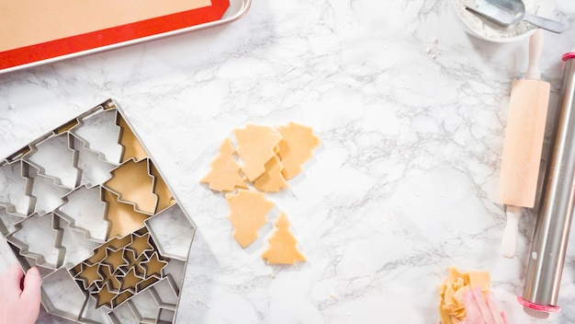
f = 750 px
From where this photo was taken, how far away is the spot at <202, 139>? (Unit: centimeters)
I'd estimate 124.7 cm.
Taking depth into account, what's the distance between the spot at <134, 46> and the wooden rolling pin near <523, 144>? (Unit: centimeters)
I'd say 64.9 cm.
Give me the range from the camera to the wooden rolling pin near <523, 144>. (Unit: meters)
The wooden rolling pin near <523, 144> sits about 1.195 m away.
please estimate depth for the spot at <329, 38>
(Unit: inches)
48.7 in from the camera.
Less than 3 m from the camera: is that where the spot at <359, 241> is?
Yes.
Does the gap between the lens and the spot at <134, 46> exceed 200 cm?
No.
